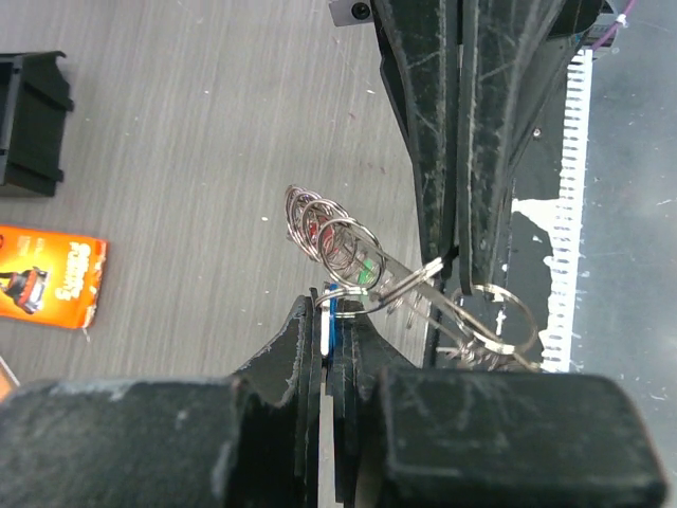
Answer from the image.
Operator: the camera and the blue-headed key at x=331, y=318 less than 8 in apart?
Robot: Yes.
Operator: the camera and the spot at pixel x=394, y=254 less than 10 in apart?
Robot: No.
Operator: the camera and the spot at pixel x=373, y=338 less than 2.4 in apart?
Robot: No.
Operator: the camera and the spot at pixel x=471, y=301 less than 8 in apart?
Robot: No.
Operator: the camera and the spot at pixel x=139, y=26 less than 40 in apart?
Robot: Yes.
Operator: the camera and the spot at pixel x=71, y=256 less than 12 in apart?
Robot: No.
